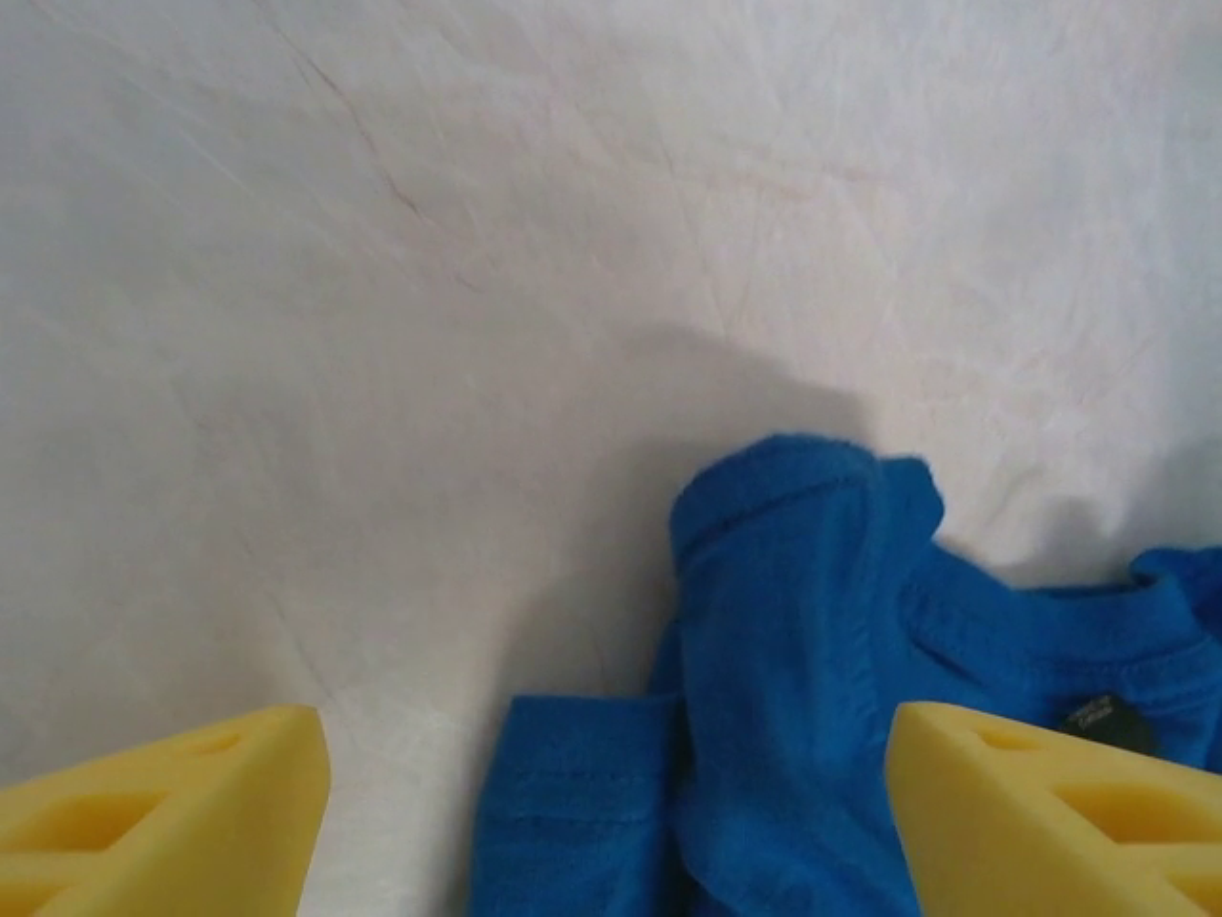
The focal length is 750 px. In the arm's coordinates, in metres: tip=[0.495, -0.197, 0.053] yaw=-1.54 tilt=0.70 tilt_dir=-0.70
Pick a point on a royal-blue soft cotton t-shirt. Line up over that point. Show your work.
Royal-blue soft cotton t-shirt: at (802, 631)
Spot straight below the gripper: (532, 702)
Offset right in the image ~ 0.034 m
Offset up in the image ~ 0.010 m
Image right, in the arm's axes = (cos(yaw), sin(yaw)) = (cos(-1.54), sin(-1.54)) = (0.031, -1.000)
Image up, in the arm's axes = (-sin(yaw), cos(yaw)) = (1.000, 0.031)
Move = offset right * image right + offset up * image up = 0.034 * (0.031, -1.000) + 0.010 * (1.000, 0.031) = (0.011, -0.034) m
Target = tip + move = (0.495, -0.197) + (0.011, -0.034) = (0.506, -0.231) m
Length of the move = sqrt(0.011**2 + (-0.034)**2) = 0.036 m
Lined up already (within 0.02 m)? 0.036 >= 0.02, so no
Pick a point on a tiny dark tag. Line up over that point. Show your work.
Tiny dark tag: at (1104, 723)
Spot straight below the gripper: (532, 702)
Offset right in the image ~ 0.122 m
Offset up in the image ~ -0.018 m
Image right, in the arm's axes = (cos(yaw), sin(yaw)) = (cos(-1.54), sin(-1.54)) = (0.031, -1.000)
Image up, in the arm's axes = (-sin(yaw), cos(yaw)) = (1.000, 0.031)
Move = offset right * image right + offset up * image up = 0.122 * (0.031, -1.000) + (-0.018) * (1.000, 0.031) = (-0.014, -0.123) m
Target = tip + move = (0.495, -0.197) + (-0.014, -0.123) = (0.481, -0.320) m
Length of the move = sqrt((-0.014)**2 + (-0.123)**2) = 0.124 m
Lined up already (within 0.02 m)? 0.124 >= 0.02, so no
